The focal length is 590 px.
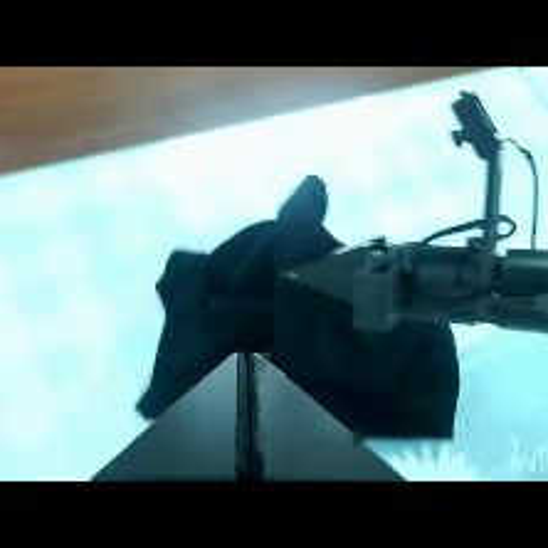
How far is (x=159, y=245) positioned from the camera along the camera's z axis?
648 mm

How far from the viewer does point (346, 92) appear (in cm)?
81.2

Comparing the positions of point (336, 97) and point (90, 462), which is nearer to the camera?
point (90, 462)

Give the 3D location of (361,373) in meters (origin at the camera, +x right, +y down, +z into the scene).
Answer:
(0.083, 0.095, 0.563)

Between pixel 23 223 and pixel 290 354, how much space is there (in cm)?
31.7

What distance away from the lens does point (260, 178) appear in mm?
719

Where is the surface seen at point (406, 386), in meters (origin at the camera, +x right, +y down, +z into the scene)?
(0.128, 0.109, 0.579)

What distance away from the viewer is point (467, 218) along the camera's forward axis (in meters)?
0.767

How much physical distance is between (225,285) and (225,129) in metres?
0.242

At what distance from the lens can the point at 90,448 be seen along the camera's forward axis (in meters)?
0.536

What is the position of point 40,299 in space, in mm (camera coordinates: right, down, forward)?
(-234, 26, 588)

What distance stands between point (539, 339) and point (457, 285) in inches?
12.49

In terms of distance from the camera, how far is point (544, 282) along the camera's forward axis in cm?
43.2

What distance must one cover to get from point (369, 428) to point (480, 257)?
0.721 feet

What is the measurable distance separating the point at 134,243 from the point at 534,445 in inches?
19.12

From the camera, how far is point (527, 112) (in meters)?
0.883

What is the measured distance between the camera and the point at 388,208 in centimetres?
74.4

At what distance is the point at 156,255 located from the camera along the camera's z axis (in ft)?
2.105

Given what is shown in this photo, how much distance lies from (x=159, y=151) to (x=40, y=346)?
0.271 meters

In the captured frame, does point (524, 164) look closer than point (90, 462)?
No

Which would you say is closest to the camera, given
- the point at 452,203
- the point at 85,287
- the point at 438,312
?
the point at 438,312

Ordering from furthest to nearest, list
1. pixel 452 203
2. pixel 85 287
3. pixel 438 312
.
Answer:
pixel 452 203 → pixel 85 287 → pixel 438 312

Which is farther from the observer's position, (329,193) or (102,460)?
(329,193)
